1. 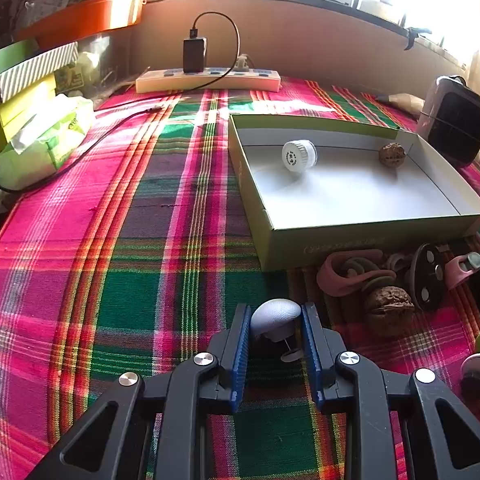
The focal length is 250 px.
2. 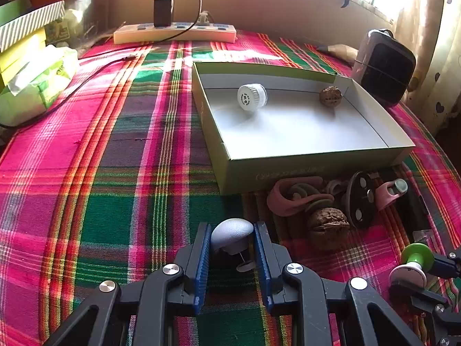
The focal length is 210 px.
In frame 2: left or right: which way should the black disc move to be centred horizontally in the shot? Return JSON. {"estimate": "left"}
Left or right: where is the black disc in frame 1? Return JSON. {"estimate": "right"}
